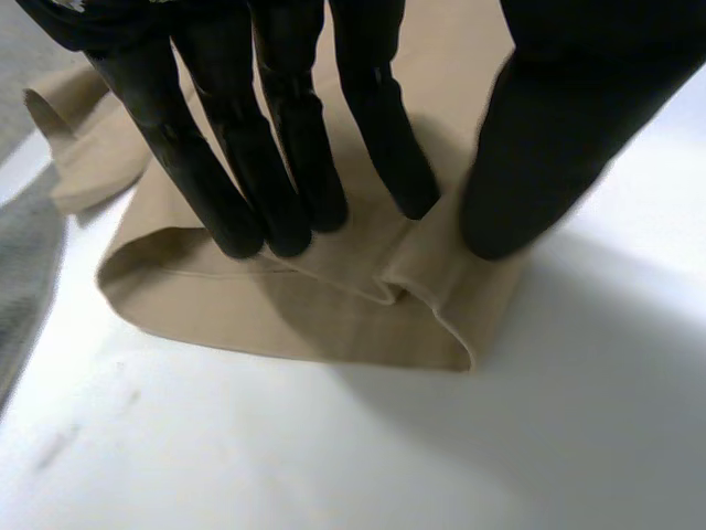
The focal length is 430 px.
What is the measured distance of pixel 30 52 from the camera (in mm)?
550

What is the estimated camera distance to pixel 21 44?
1.779ft

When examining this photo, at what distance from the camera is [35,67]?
559 mm

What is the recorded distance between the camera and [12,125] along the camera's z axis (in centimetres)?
56.7
